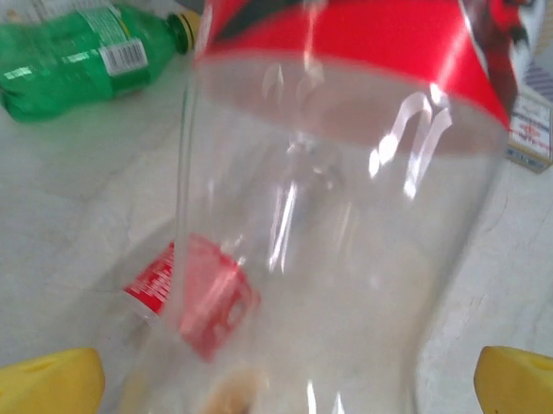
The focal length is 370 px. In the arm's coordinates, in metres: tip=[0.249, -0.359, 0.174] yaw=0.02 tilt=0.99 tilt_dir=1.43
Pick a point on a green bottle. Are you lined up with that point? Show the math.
Green bottle: at (88, 56)
Where the gripper would land, going straight down: (228, 408)
Gap right in the image: about -0.117 m
Gap up in the image: about 0.211 m
Image right, in the arm's axes = (cos(yaw), sin(yaw)) = (cos(0.02), sin(0.02)) = (1.000, 0.020)
Image up, in the arm's axes = (-sin(yaw), cos(yaw)) = (-0.020, 1.000)
Move = gap right * image right + gap up * image up = -0.117 * (1.000, 0.020) + 0.211 * (-0.020, 1.000) = (-0.121, 0.209) m
New position = tip + move = (0.249, -0.359) + (-0.121, 0.209) = (0.128, -0.150) m
Distance to move = sqrt((-0.121)^2 + 0.209^2) = 0.241 m
Lined up (within 0.02 m)? 0.241 >= 0.02, so no
